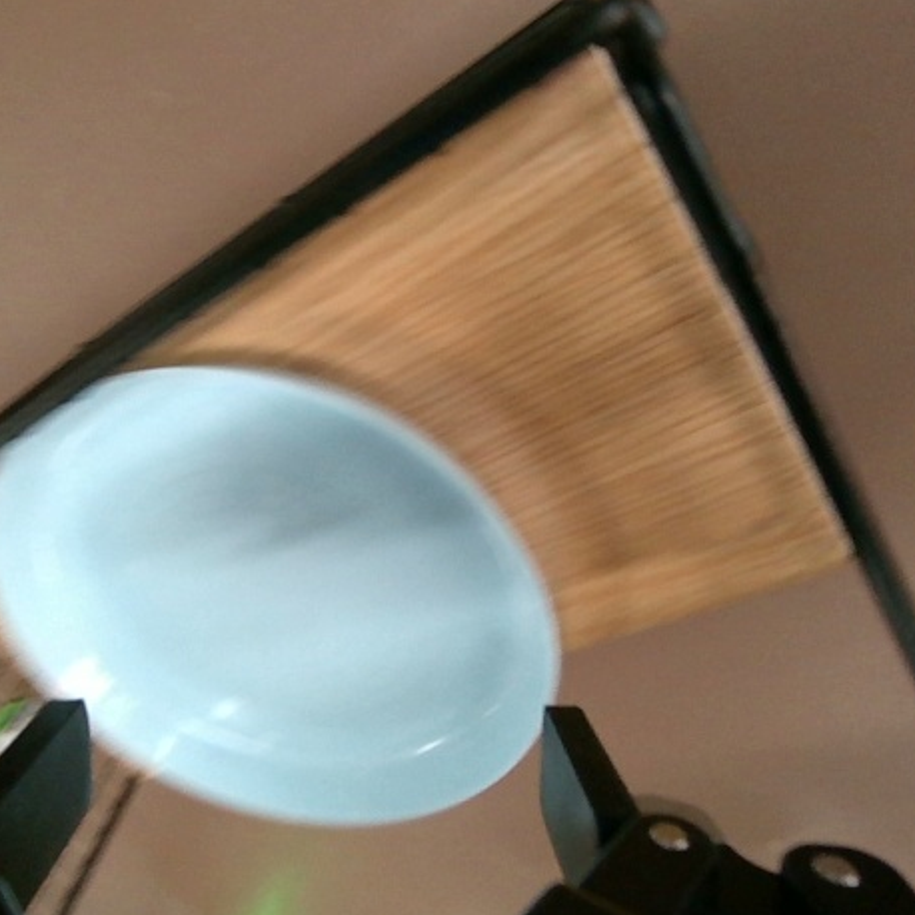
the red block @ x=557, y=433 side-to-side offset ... Not in the image
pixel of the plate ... x=270, y=592
